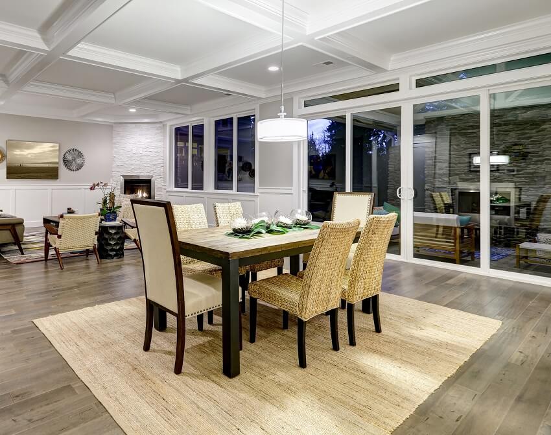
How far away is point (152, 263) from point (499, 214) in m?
3.92

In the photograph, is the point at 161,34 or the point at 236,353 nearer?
the point at 236,353

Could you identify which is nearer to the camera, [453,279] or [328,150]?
[453,279]

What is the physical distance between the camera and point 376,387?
2121 millimetres

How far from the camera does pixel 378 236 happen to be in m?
2.69

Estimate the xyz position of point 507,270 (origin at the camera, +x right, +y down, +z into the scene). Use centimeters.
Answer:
(264, 60, 446)

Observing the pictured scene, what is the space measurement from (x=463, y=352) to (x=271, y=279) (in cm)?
135

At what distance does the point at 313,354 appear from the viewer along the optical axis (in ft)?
8.29

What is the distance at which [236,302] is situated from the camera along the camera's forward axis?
223 cm

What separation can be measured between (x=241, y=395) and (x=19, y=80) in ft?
19.5

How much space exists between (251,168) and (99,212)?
3162 millimetres

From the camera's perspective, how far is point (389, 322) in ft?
10.1

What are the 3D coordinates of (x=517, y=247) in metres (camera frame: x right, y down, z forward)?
(2.70, 0.33, 4.39)

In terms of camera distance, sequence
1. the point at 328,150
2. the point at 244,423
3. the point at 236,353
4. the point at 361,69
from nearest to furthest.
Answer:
the point at 244,423 → the point at 236,353 → the point at 361,69 → the point at 328,150

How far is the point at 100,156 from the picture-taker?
9758 mm

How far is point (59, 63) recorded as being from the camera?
17.5 ft

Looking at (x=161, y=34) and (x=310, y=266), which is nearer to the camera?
(x=310, y=266)

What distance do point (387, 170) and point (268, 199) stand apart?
2324 mm

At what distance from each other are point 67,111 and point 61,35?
5550 millimetres

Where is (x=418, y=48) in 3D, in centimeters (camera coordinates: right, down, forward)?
(173, -205, 475)

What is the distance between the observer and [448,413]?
1888 millimetres

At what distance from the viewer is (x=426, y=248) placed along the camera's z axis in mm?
5180

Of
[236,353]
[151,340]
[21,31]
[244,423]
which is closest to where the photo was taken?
[244,423]
